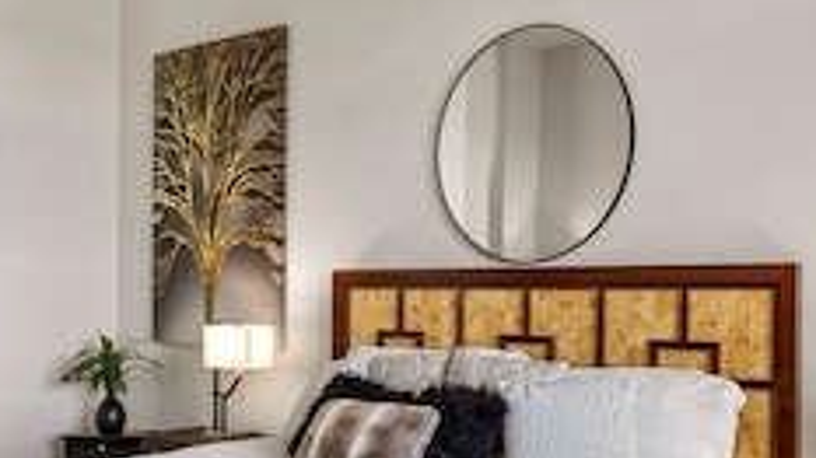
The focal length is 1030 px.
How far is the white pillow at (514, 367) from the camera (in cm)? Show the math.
Edges: (446, 362), (567, 372)
True size ≈ 36.8 cm
Apparent size = √((567 − 446)² + (372 − 362)²) = 121 px
Distance = focal length × true size / apparent size = 1030 × 36.8 / 121 = 313.3 cm
